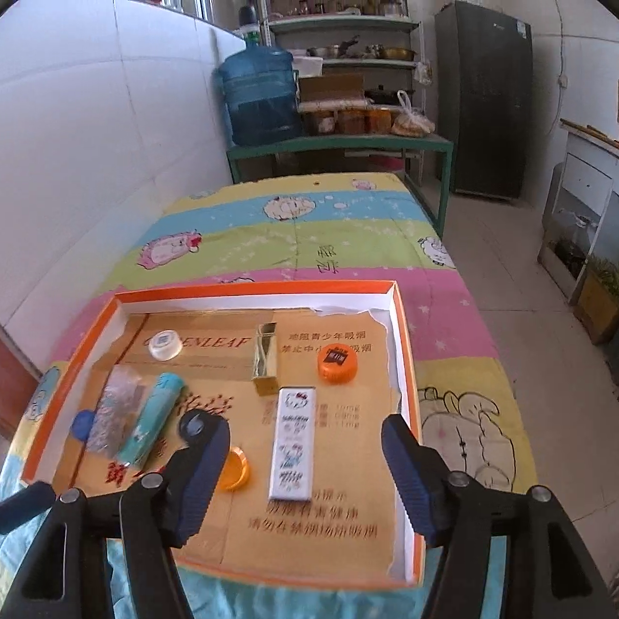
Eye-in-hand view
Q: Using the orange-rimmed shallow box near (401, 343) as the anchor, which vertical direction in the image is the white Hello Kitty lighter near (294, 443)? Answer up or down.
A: Down.
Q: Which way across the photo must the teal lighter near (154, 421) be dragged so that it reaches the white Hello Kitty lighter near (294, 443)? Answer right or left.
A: Right.
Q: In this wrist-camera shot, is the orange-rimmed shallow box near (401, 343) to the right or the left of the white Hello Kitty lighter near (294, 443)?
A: Right.
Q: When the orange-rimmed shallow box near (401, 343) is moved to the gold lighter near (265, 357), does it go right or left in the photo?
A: Left.
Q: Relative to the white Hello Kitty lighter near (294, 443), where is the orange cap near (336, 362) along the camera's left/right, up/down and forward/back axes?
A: Right: 29 millimetres, then up: 48 millimetres, then forward: 37 millimetres.
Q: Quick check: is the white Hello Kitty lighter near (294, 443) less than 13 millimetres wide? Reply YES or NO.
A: NO.
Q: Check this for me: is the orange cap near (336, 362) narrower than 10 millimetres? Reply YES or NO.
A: NO.
